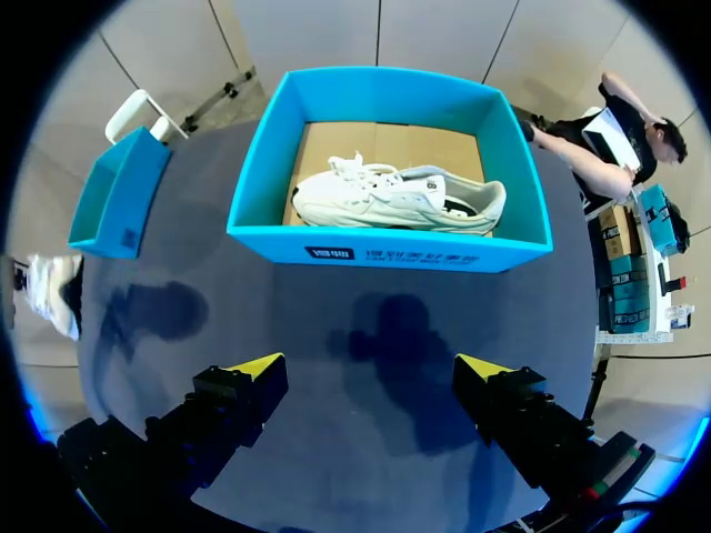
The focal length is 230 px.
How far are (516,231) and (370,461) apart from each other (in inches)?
16.86

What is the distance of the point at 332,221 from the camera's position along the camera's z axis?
296mm

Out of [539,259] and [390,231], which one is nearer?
[390,231]

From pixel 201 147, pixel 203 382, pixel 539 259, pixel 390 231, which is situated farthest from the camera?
pixel 201 147

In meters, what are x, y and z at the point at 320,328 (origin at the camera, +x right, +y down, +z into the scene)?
(-0.074, 0.081, 0.333)

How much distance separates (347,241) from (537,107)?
2245 mm

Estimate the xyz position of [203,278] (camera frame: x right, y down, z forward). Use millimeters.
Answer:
(-299, 9, 342)

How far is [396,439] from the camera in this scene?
0.301 meters

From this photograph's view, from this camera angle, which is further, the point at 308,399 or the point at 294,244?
the point at 308,399

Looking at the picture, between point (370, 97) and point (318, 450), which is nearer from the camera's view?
point (318, 450)

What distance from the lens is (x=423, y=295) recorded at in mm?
344

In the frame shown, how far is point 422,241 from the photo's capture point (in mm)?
221

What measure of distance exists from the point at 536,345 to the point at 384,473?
0.346m

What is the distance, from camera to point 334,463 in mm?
289

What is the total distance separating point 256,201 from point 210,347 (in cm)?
26.2

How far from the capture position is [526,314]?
0.340 m

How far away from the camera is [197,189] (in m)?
0.375

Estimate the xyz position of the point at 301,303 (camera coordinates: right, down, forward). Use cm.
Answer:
(-10.4, 4.6, 33.9)

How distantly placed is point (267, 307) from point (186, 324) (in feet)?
0.608

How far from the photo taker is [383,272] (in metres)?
0.349

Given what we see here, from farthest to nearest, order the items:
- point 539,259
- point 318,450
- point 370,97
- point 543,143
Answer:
1. point 543,143
2. point 539,259
3. point 370,97
4. point 318,450

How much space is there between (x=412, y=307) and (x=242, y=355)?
282mm

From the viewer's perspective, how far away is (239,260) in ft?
1.146
